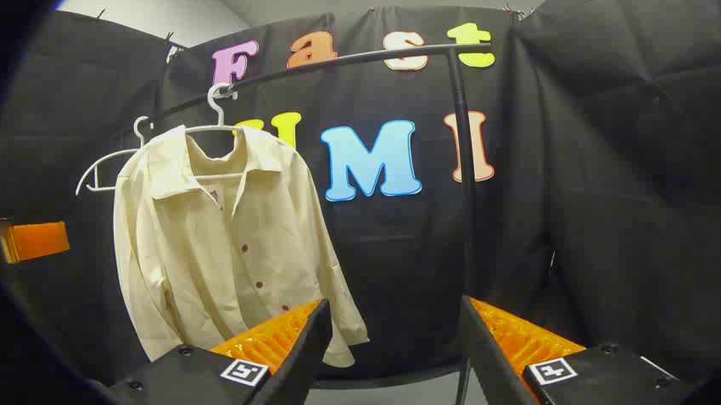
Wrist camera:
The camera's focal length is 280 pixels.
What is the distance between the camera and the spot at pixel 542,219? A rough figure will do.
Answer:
882mm
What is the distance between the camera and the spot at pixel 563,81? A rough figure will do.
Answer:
668mm
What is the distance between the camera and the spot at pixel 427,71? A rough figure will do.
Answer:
908mm
